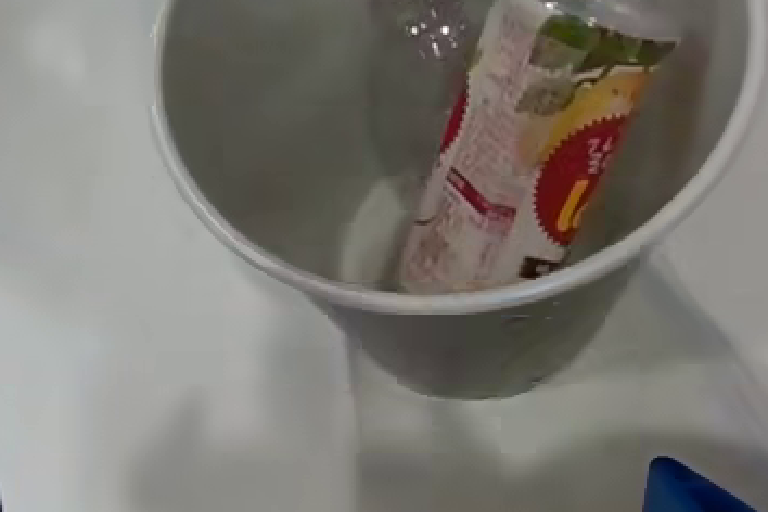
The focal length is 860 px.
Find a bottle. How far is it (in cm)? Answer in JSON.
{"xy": [560, 59], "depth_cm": 30.2}
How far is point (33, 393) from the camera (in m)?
0.516
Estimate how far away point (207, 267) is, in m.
0.525
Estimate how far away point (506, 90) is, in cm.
31.4
